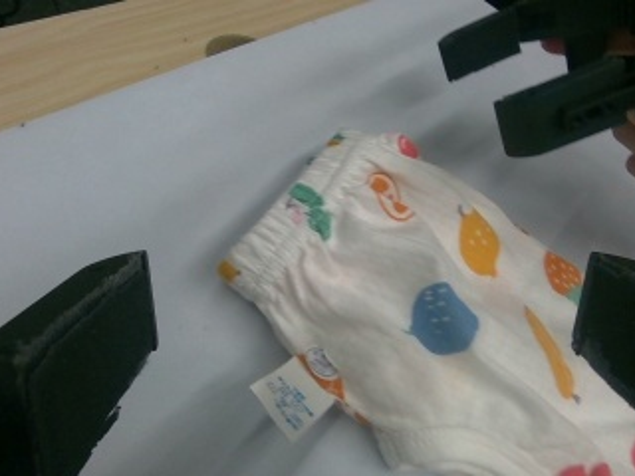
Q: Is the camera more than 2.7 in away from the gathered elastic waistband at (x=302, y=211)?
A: Yes.
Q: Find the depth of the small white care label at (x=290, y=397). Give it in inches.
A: 5.6 in.
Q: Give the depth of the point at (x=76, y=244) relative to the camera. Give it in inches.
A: 6.8 in.
